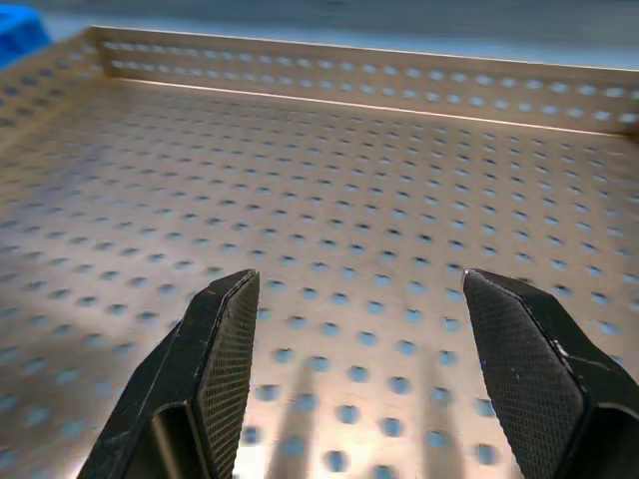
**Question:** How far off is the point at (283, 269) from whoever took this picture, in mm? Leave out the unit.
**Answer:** 183

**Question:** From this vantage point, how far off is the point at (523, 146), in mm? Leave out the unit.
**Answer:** 244

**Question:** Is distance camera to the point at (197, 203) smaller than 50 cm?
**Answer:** yes

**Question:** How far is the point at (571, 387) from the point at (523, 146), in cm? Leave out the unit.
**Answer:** 22.2

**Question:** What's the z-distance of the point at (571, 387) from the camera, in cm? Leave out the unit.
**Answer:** 6.0

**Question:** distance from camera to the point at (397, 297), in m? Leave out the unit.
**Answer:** 0.170

